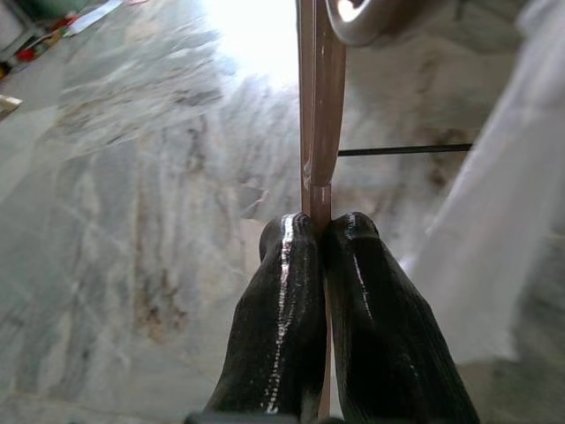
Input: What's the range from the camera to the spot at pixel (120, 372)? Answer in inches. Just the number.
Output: 32.9
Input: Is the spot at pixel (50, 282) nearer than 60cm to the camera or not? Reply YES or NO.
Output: NO
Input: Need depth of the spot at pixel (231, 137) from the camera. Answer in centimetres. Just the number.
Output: 112.5
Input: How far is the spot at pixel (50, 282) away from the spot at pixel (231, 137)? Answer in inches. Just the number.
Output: 25.7
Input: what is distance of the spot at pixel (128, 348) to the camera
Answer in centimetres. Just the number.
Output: 85.7
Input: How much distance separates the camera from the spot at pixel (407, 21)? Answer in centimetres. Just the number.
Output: 7.3
